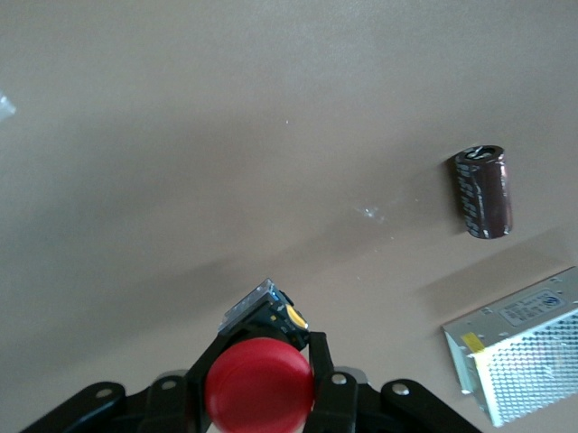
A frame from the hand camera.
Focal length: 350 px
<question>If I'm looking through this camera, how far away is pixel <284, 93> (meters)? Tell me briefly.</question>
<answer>Roughly 0.217 m from the viewpoint.</answer>
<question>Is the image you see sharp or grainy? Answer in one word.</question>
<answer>Grainy</answer>
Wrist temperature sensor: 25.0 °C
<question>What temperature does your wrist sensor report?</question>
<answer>25.0 °C</answer>
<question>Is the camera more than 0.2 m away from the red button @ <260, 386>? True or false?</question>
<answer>false</answer>
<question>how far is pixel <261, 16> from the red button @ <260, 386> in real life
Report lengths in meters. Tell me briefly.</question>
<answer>That's roughly 0.192 m.</answer>
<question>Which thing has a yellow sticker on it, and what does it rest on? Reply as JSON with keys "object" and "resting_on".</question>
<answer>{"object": "perforated metal box", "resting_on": "flat grey-beige surface"}</answer>
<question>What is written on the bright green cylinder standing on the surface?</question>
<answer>The cylinder isn't bright green; it is dark brown with pale markings too blurry to read.</answer>
